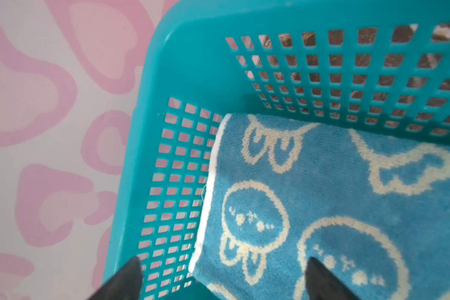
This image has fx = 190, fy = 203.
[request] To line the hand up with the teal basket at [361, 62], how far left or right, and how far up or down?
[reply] 0.064 m right / 0.087 m up
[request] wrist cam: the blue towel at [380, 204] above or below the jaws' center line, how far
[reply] 0.028 m up
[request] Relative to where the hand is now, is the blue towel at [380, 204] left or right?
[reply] right
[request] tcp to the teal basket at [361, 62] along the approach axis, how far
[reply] 0.032 m
